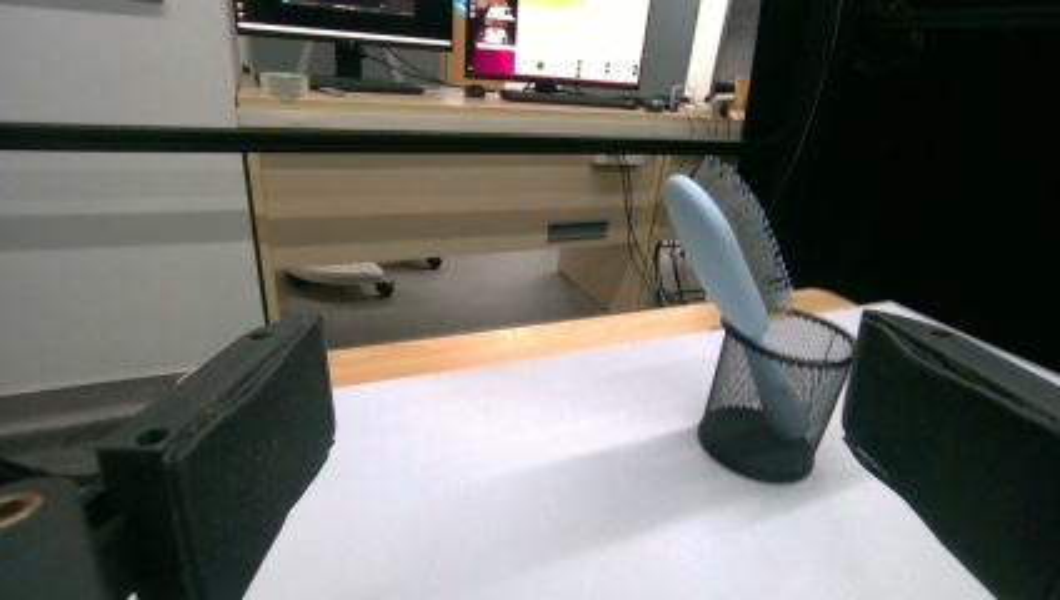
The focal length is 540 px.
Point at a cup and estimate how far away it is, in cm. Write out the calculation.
Pixel: (761, 456)
Opposite edges: (754, 479), (794, 311)
Size in the image = √((794 − 754)² + (479 − 311)²) = 173 px
Real size ≈ 12.6 cm
Distance from the camera = focal length × real size ÷ size in the image = 540 × 12.6 ÷ 173 = 39.3 cm
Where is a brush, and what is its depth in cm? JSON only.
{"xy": [738, 263], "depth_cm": 29.7}
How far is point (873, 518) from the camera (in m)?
0.35
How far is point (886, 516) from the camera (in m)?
0.35
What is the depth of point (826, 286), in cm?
161.3
